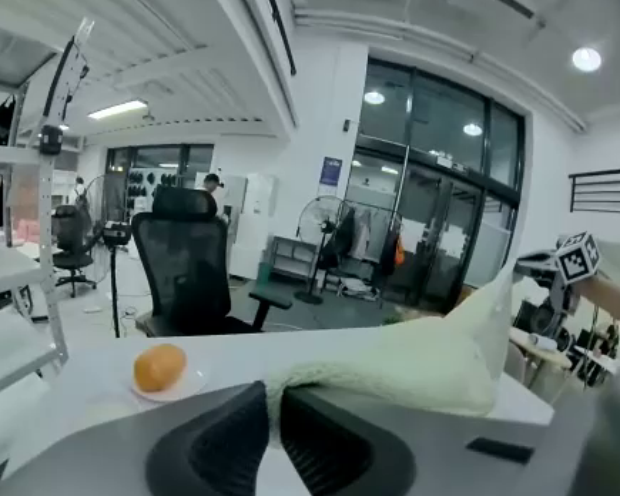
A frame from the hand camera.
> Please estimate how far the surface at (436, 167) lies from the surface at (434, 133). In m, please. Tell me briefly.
I'd say 0.64 meters.
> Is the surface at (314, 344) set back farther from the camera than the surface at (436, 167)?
no
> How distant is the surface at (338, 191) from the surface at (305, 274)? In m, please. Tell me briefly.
That's roughly 1.42 meters.
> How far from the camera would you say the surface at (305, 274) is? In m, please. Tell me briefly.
3.47 meters.
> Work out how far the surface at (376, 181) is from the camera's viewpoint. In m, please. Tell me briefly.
About 3.68 meters from the camera.
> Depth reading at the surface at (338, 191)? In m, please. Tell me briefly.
3.48 meters from the camera.
